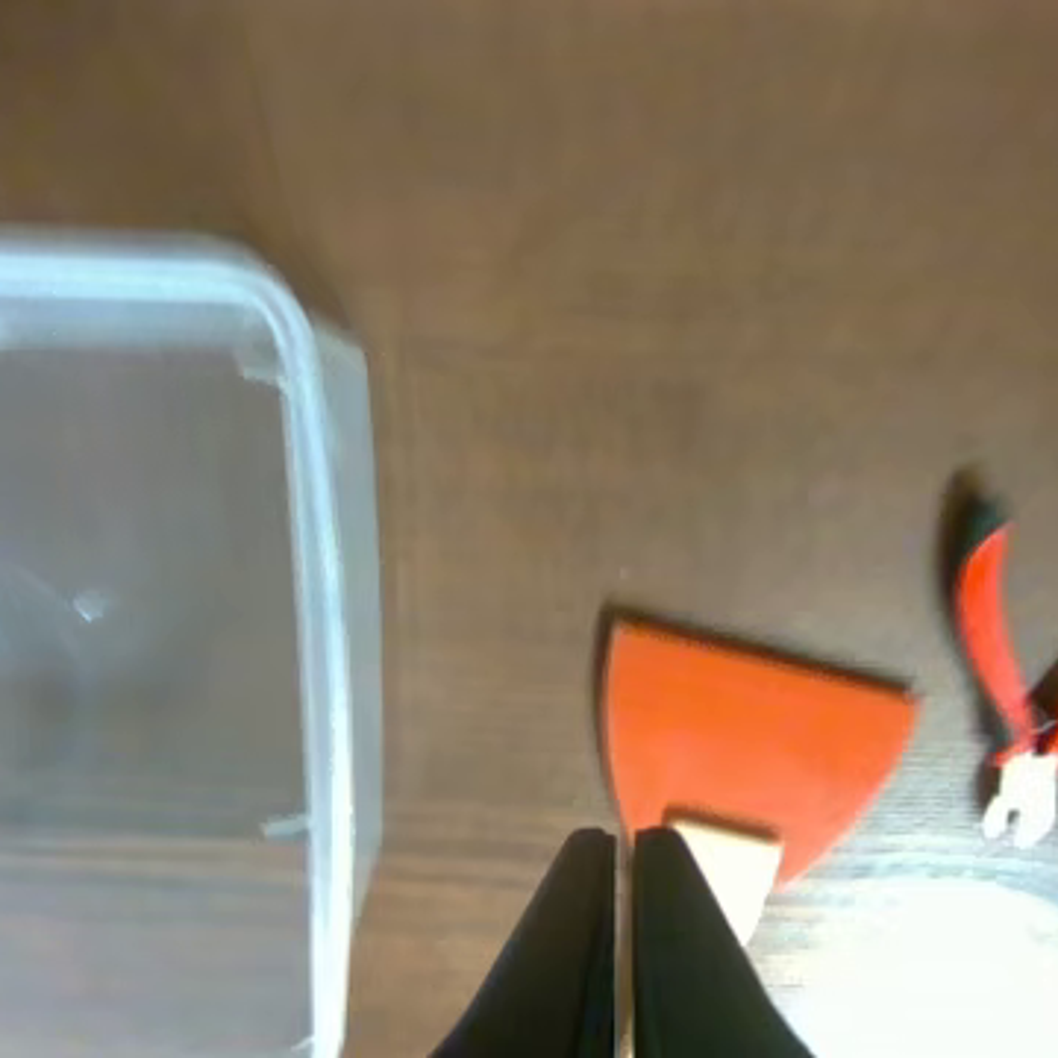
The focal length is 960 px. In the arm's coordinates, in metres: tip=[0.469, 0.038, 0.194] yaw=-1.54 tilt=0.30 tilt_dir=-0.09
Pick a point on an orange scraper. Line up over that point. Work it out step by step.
Orange scraper: at (753, 736)
Going straight down, the gripper lands at: (591, 557)
Gap right in the image ~ 0.050 m
Gap up in the image ~ -0.055 m
Image right, in the arm's axes = (cos(yaw), sin(yaw)) = (cos(-1.54), sin(-1.54)) = (0.031, -1.000)
Image up, in the arm's axes = (-sin(yaw), cos(yaw)) = (1.000, 0.031)
Move = gap right * image right + gap up * image up = 0.050 * (0.031, -1.000) + (-0.055) * (1.000, 0.031) = (-0.053, -0.052) m
Target = tip + move = (0.469, 0.038) + (-0.053, -0.052) = (0.416, -0.014) m
Length of the move = sqrt((-0.053)**2 + (-0.052)**2) = 0.074 m
Lined up before the move (within 0.02 m)? 0.074 >= 0.02, so no
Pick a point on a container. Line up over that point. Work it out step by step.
Container: at (27, 527)
Going straight down, the gripper lands at: (591, 557)
Gap right in the image ~ -0.171 m
Gap up in the image ~ 0.009 m
Image right, in the arm's axes = (cos(yaw), sin(yaw)) = (cos(-1.54), sin(-1.54)) = (0.031, -1.000)
Image up, in the arm's axes = (-sin(yaw), cos(yaw)) = (1.000, 0.031)
Move = gap right * image right + gap up * image up = -0.171 * (0.031, -1.000) + 0.009 * (1.000, 0.031) = (0.004, 0.171) m
Target = tip + move = (0.469, 0.038) + (0.004, 0.171) = (0.473, 0.209) m
Length of the move = sqrt(0.004**2 + 0.171**2) = 0.171 m
Lined up before the move (within 0.02 m)? 0.171 >= 0.02, so no
